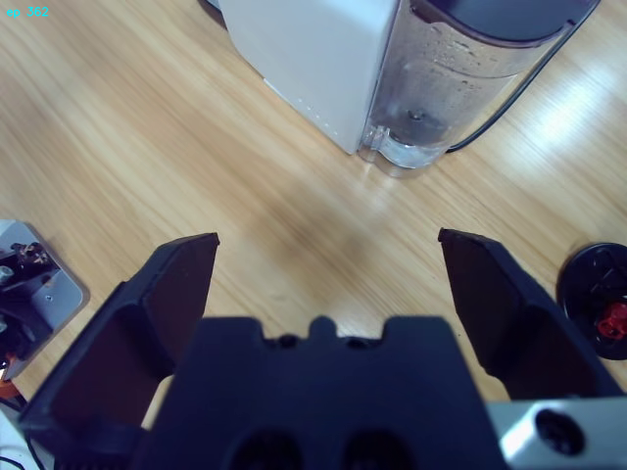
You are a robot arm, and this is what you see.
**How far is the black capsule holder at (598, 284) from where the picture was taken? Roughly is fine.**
11 inches

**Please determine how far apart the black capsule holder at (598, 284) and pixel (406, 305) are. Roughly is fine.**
7 inches

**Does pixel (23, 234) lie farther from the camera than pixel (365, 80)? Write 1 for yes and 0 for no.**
1

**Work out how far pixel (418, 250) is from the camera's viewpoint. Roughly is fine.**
11 inches

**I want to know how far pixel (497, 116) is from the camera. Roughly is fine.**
12 inches

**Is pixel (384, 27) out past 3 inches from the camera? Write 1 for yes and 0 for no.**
1

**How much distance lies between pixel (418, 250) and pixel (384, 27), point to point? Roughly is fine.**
7 inches

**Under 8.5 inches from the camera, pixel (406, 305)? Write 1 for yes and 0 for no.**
0

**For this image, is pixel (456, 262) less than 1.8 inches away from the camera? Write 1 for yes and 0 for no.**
0

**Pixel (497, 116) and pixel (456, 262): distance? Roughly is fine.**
11 inches

